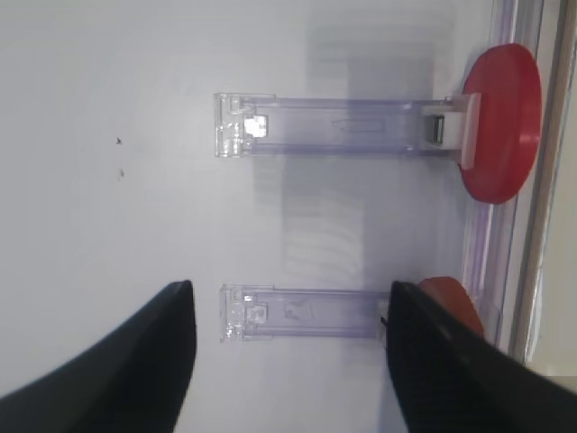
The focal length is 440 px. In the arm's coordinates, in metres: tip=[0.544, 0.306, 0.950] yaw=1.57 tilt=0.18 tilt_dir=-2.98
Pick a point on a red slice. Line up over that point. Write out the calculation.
Red slice: pixel (502, 122)
Where the gripper would land: (296, 189)
Offset right in the image ≈ 0.097 m
Offset up in the image ≈ 0.045 m
Image right, in the arm's axes = (cos(yaw), sin(yaw)) = (cos(1.57), sin(1.57)) = (0.001, 1.000)
Image up, in the arm's axes = (-sin(yaw), cos(yaw)) = (-1.000, 0.001)
Move = offset right × image right + offset up × image up = 0.097 × (0.001, 1.000) + 0.045 × (-1.000, 0.001) = (-0.045, 0.097) m
Goal = tip + move = (0.544, 0.306) + (-0.045, 0.097) = (0.499, 0.403) m
Length of the move = √((-0.045)² + 0.097²) = 0.107 m
Lined up already (within 0.02 m)? 0.107 ≥ 0.02, so no
